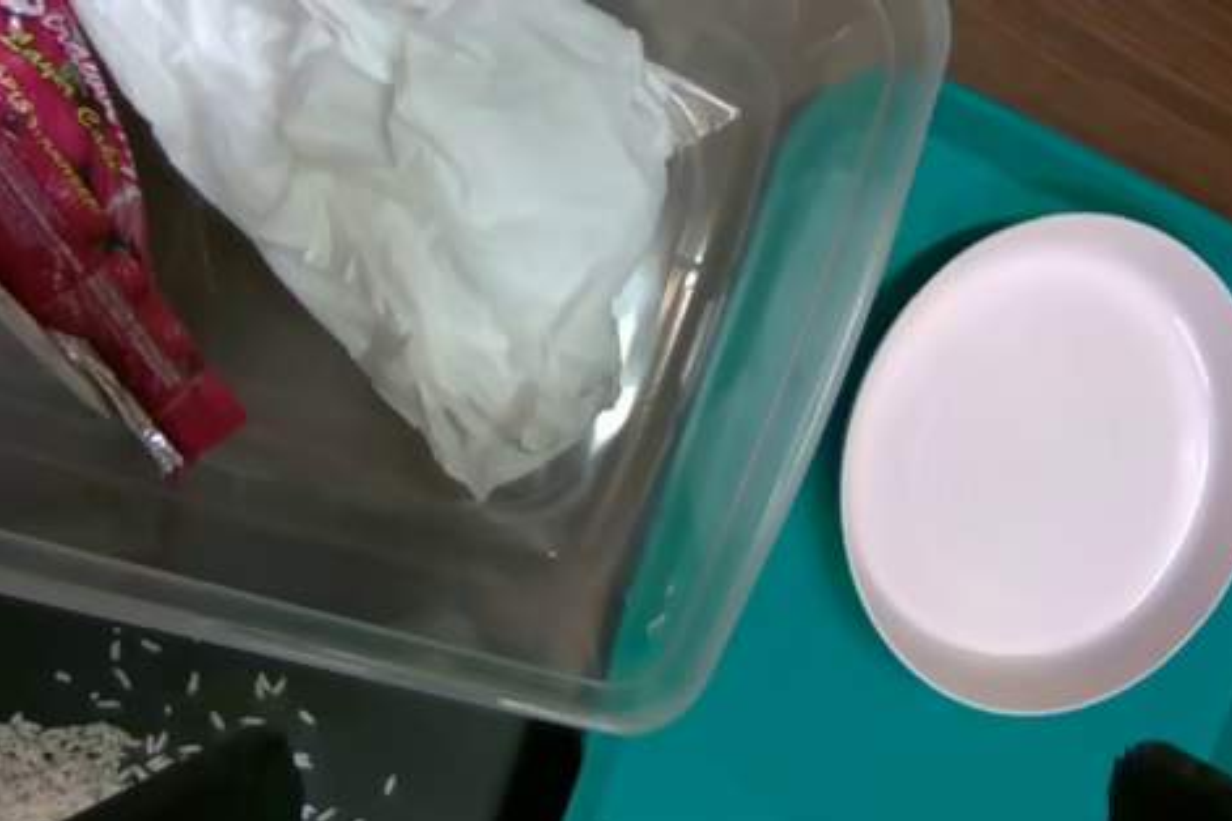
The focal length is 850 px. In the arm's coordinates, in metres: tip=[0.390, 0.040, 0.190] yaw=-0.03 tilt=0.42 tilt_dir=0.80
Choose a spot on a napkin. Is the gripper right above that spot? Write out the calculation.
Napkin: pixel (417, 181)
Going straight down, the gripper lands at: (538, 489)
Error right in the picture ≈ -0.033 m
Error up in the picture ≈ 0.087 m
Picture right, in the arm's axes = (cos(yaw), sin(yaw)) = (cos(-0.03), sin(-0.03)) = (1.000, -0.030)
Picture up, in the arm's axes = (-sin(yaw), cos(yaw)) = (0.030, 1.000)
Move = error right × picture right + error up × picture up = -0.033 × (1.000, -0.030) + 0.087 × (0.030, 1.000) = (-0.030, 0.088) m
New position = tip + move = (0.390, 0.040) + (-0.030, 0.088) = (0.360, 0.128) m
Distance to move = √((-0.030)² + 0.088²) = 0.093 m
Lined up (within 0.02 m)? 0.093 ≥ 0.02, so no
